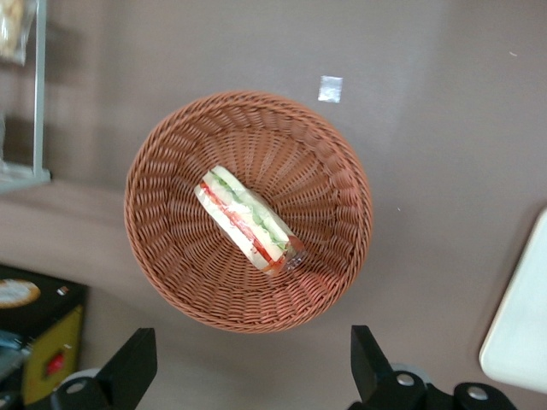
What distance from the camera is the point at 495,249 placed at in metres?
0.439

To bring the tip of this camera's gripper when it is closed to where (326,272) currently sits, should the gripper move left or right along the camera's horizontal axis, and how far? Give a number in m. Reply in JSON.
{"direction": "right", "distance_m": 0.077}

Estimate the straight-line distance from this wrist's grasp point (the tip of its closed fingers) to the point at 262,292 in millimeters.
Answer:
297

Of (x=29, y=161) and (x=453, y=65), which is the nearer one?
(x=453, y=65)

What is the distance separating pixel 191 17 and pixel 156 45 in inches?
2.17

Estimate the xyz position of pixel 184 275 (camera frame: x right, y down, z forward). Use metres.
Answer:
(-0.123, 0.088, 0.443)

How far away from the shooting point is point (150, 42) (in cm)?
40.6

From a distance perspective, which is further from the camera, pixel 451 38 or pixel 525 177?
pixel 525 177

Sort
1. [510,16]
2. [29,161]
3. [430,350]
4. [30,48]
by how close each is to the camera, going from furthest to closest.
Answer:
1. [430,350]
2. [29,161]
3. [30,48]
4. [510,16]

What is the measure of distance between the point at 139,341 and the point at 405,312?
1.379ft

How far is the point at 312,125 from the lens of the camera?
0.360 m

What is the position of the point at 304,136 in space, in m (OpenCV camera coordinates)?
(0.034, -0.088, 0.393)

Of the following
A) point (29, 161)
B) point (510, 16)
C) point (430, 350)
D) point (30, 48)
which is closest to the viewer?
point (510, 16)

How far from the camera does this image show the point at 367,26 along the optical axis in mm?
390

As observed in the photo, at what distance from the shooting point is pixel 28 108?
0.430m

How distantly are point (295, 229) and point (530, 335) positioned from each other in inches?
14.30

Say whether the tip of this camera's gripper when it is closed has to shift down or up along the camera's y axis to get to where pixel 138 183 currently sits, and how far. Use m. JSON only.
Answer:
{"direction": "up", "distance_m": 0.084}

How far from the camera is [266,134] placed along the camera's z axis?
409mm

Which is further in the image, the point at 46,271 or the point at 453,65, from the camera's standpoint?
the point at 46,271

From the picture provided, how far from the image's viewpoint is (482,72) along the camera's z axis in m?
0.394

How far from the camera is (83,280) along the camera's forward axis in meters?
0.481

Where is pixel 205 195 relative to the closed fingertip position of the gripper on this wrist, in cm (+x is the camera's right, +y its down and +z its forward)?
(-7.2, -7.0, 23.1)

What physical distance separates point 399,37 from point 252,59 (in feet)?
0.580

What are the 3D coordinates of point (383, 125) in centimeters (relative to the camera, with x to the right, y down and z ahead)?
(13.4, -10.5, 41.3)

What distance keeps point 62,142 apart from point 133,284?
216mm

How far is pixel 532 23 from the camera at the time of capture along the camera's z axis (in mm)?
381

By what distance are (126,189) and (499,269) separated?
49.3 cm
